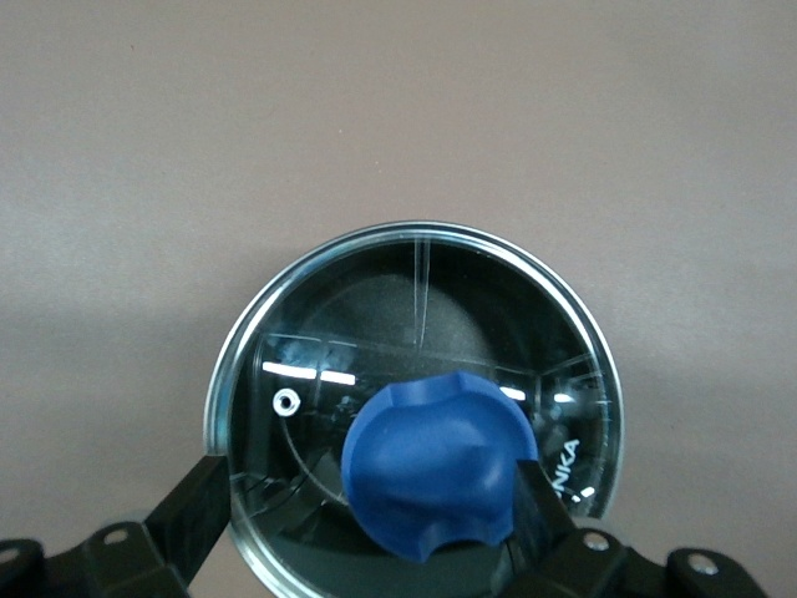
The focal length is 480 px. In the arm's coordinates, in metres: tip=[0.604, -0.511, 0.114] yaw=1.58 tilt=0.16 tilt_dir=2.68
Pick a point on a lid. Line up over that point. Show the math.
Lid: pixel (402, 302)
Spot straight below the gripper: (372, 486)
Error right in the picture ~ 0.019 m
Error up in the picture ~ 0.069 m
Picture right, in the arm's axes = (cos(yaw), sin(yaw)) = (cos(1.58), sin(1.58)) = (-0.009, 1.000)
Picture up, in the arm's axes = (-sin(yaw), cos(yaw)) = (-1.000, -0.009)
Move = error right * picture right + error up * picture up = 0.019 * (-0.009, 1.000) + 0.069 * (-1.000, -0.009) = (-0.069, 0.018) m
Target = tip + move = (0.604, -0.511) + (-0.069, 0.018) = (0.535, -0.493) m
Length of the move = sqrt((-0.069)**2 + 0.018**2) = 0.071 m
Lined up already (within 0.02 m)? 0.071 >= 0.02, so no
